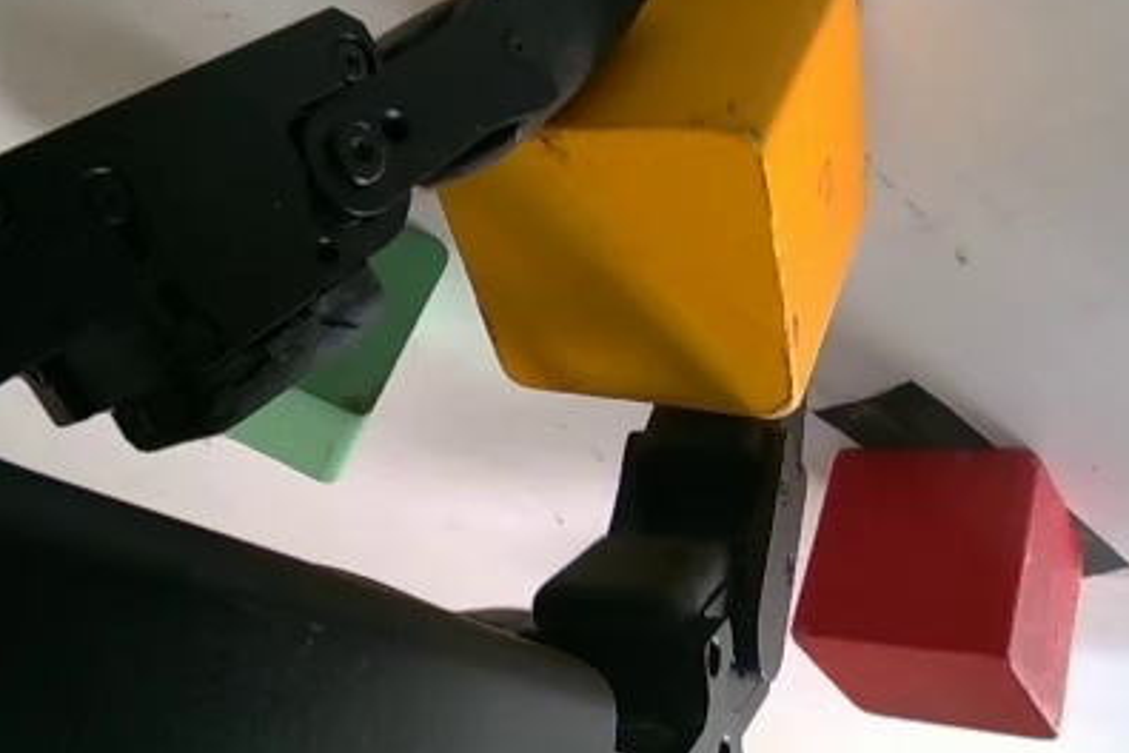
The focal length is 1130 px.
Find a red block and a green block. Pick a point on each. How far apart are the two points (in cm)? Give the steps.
Red block: at (939, 600), depth ≈ 23.1 cm
Green block: at (312, 423), depth ≈ 23.9 cm
Gap in the image plane ≈ 13.6 cm
Depth gap = 23.9 - 23.1 = 0.8 cm
Total distance = sqrt(gap in the image plane^2 + depth gap^2) = sqrt(13.6^2 + 0.8^2) = 13.6 cm
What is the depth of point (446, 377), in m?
0.301
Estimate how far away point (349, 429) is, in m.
0.236
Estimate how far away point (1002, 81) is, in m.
0.167
